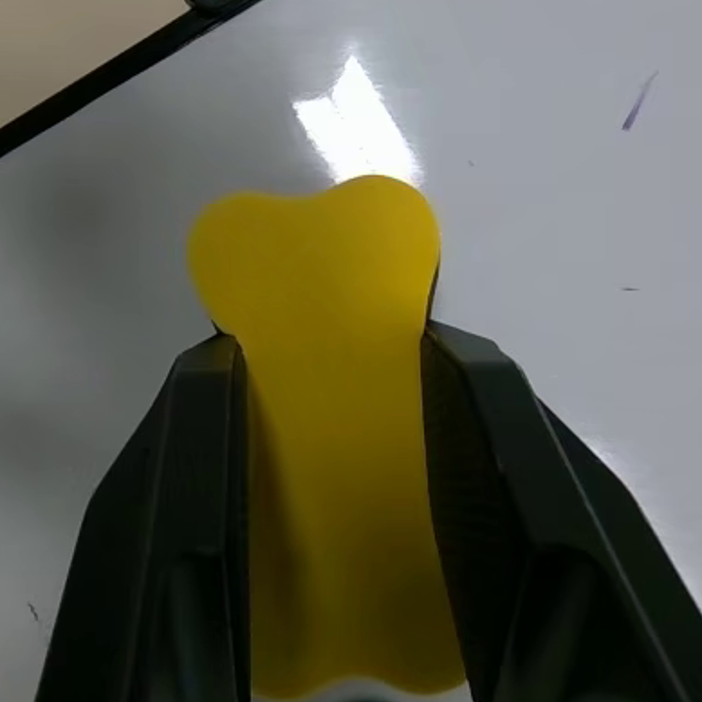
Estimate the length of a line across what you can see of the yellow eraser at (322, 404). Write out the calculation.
Physical span ≈ 6.4 cm
Endpoints: (311, 195), (338, 683)
Apparent span = √((338 − 311)² + (683 − 195)²) = 489 px
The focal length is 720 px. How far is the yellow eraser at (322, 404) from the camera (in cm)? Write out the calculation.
Distance = focal length × physical span / apparent span = 720 × 6.4 / 489 = 9.4 cm
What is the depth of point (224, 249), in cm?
9.8
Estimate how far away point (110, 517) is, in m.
0.067
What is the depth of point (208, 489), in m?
0.067
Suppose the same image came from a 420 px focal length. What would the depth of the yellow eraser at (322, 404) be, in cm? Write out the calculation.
Distance = focal length × physical span / apparent span = 420 × 6.4 / 489 = 5.5 cm
